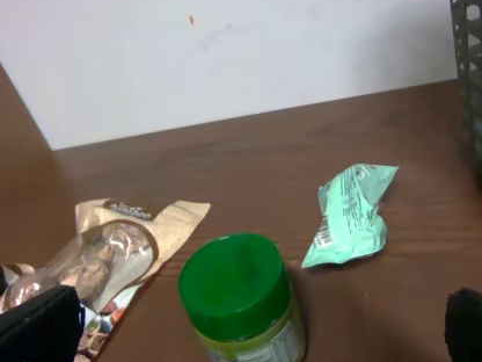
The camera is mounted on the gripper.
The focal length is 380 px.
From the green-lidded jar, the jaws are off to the right as seen in the photo.
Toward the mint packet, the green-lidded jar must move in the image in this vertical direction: up.
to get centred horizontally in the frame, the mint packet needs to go left.
